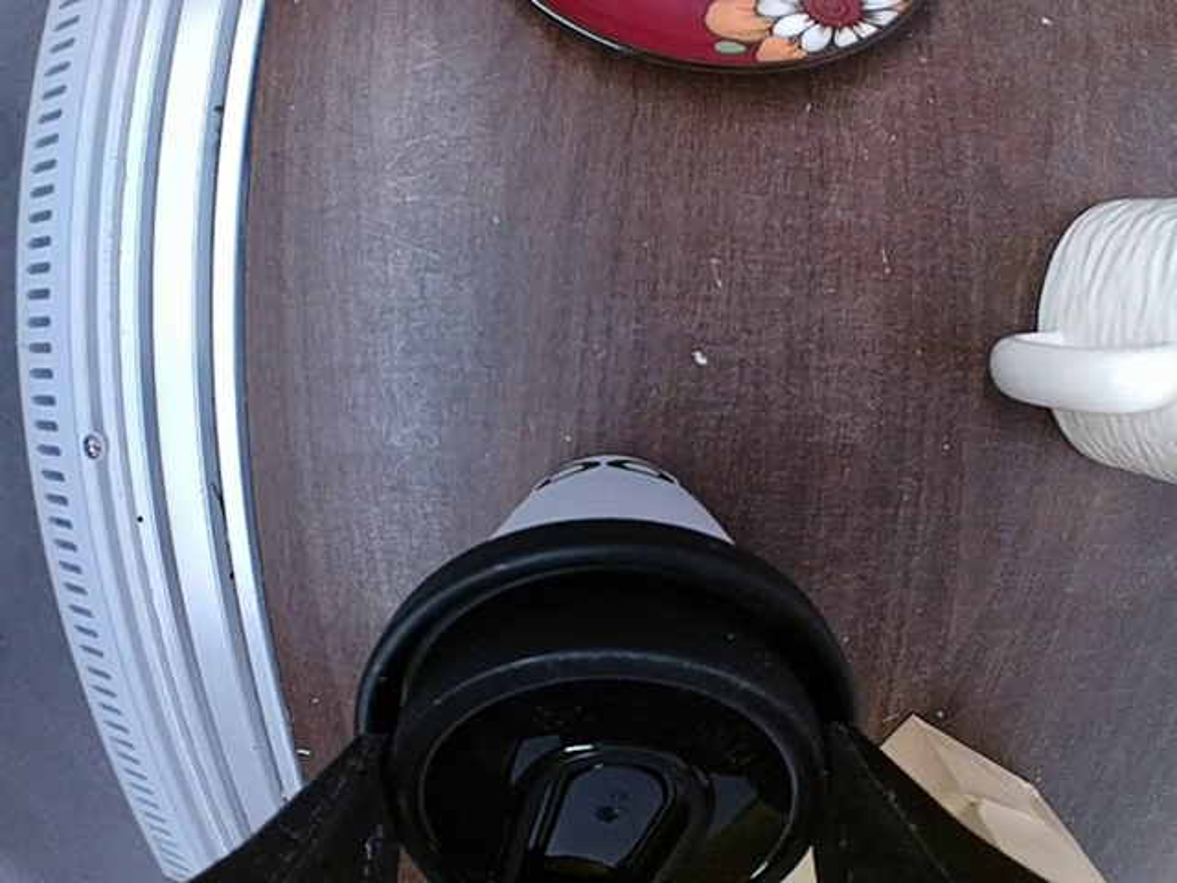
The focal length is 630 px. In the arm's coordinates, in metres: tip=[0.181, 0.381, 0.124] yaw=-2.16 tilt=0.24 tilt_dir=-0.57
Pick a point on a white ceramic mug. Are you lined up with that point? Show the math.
White ceramic mug: pixel (1097, 363)
Going straight down, the gripper lands at: (607, 771)
Offset right in the picture ≈ 0.123 m
Offset up in the picture ≈ 0.064 m
Picture right, in the arm's axes = (cos(yaw), sin(yaw)) = (cos(-2.16), sin(-2.16)) = (-0.556, -0.831)
Picture up, in the arm's axes = (-sin(yaw), cos(yaw)) = (0.831, -0.556)
Move = offset right × picture right + offset up × picture up = 0.123 × (-0.556, -0.831) + 0.064 × (0.831, -0.556) = (-0.015, -0.138) m
Target = tip + move = (0.181, 0.381) + (-0.015, -0.138) = (0.166, 0.243) m
Length of the move = √((-0.015)² + (-0.138)²) = 0.139 m
Lined up (within 0.02 m)? 0.139 ≥ 0.02, so no
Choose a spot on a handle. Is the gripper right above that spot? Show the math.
Handle: pixel (1049, 372)
Going straight down, the gripper lands at: (607, 771)
Offset right in the picture ≈ 0.117 m
Offset up in the picture ≈ 0.061 m
Picture right, in the arm's axes = (cos(yaw), sin(yaw)) = (cos(-2.16), sin(-2.16)) = (-0.556, -0.831)
Picture up, in the arm's axes = (-sin(yaw), cos(yaw)) = (0.831, -0.556)
Move = offset right × picture right + offset up × picture up = 0.117 × (-0.556, -0.831) + 0.061 × (0.831, -0.556) = (-0.014, -0.131) m
Target = tip + move = (0.181, 0.381) + (-0.014, -0.131) = (0.167, 0.250) m
Length of the move = √((-0.014)² + (-0.131)²) = 0.132 m
Lined up (within 0.02 m)? 0.132 ≥ 0.02, so no
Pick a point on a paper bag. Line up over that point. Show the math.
Paper bag: pixel (990, 801)
Going straight down, the gripper lands at: (607, 771)
Offset right in the picture ≈ 0.135 m
Offset up in the picture ≈ -0.089 m
Picture right, in the arm's axes = (cos(yaw), sin(yaw)) = (cos(-2.16), sin(-2.16)) = (-0.556, -0.831)
Picture up, in the arm's axes = (-sin(yaw), cos(yaw)) = (0.831, -0.556)
Move = offset right × picture right + offset up × picture up = 0.135 × (-0.556, -0.831) + (-0.089) × (0.831, -0.556) = (-0.149, -0.063) m
Target = tip + move = (0.181, 0.381) + (-0.149, -0.063) = (0.032, 0.318) m
Length of the move = √((-0.149)² + (-0.063)²) = 0.162 m
Lined up before moving (within 0.02 m)? 0.162 ≥ 0.02, so no
